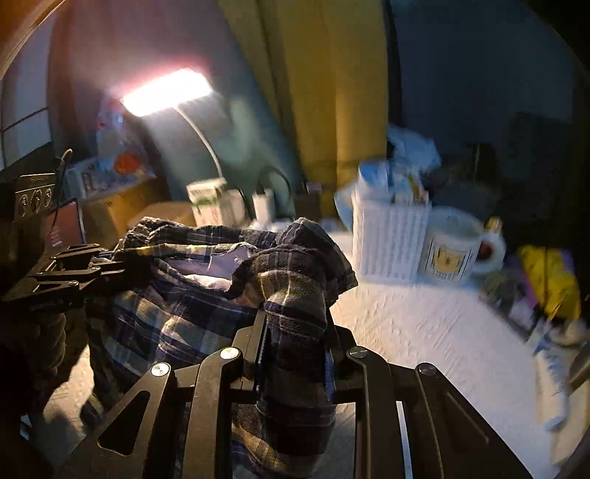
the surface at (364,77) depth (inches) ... 8.4
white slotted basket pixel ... (391,240)
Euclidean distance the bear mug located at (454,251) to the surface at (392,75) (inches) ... 11.0
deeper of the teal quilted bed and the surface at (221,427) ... Teal quilted bed not visible
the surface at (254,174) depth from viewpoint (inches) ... 15.0
